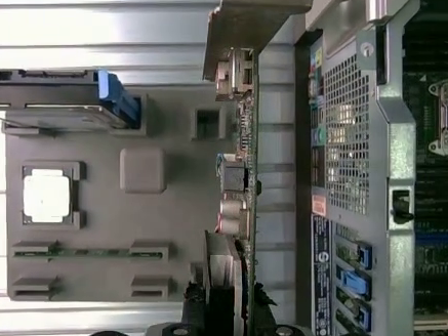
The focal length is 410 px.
* **the surface at (83, 177) distance from viewpoint:** 38.4 cm
* **extra depth of the surface at (184, 137) over the surface at (315, 1):** 6.8 cm
* **the surface at (382, 234) or the surface at (145, 116) in front:** the surface at (382, 234)
* **depth margin the surface at (289, 226) over the surface at (231, 329):** 28.2 cm
* **spatial distance the surface at (231, 329) to the surface at (289, 226):** 28.9 cm
